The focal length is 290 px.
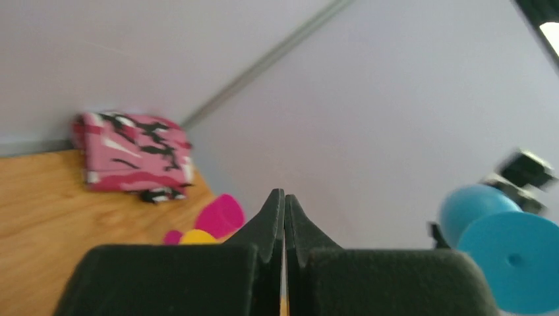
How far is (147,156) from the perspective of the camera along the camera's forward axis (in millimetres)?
609

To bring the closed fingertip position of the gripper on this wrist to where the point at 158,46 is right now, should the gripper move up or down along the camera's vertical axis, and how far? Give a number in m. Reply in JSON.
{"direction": "up", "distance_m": 0.218}

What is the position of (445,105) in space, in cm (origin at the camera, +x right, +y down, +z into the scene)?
(42.9, -14.9, 75.1)

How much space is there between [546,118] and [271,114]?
2.344ft

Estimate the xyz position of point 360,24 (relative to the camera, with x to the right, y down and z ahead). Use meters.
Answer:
(0.206, -0.370, 0.763)

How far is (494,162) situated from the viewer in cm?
75.0

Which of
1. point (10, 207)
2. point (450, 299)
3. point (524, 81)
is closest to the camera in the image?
point (450, 299)

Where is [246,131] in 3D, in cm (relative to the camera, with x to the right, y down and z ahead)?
(-11.7, -9.0, 88.7)

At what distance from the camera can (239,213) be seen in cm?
62.1

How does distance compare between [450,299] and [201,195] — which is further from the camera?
[201,195]

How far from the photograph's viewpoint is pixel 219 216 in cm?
57.7

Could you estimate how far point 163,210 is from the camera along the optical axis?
659 millimetres

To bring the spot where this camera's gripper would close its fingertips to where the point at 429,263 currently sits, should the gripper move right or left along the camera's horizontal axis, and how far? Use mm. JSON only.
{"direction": "right", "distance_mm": 17}

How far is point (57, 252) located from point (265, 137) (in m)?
0.575

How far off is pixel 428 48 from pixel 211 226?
693 millimetres

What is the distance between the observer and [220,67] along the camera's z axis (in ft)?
2.364

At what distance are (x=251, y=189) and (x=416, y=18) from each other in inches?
26.39

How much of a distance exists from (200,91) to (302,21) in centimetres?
33.8

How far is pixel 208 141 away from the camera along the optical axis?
0.920m

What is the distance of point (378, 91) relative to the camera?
78.4cm

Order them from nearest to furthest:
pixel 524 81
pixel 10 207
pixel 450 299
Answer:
1. pixel 450 299
2. pixel 10 207
3. pixel 524 81

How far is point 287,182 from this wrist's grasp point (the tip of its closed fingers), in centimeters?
74.0

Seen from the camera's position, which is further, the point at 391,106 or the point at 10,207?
the point at 391,106

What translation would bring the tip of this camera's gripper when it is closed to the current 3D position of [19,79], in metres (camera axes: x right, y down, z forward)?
(-0.351, -0.126, 0.224)

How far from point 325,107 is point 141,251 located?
81.9 cm

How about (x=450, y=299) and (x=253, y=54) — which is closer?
(x=450, y=299)

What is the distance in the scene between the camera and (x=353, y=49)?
0.778m
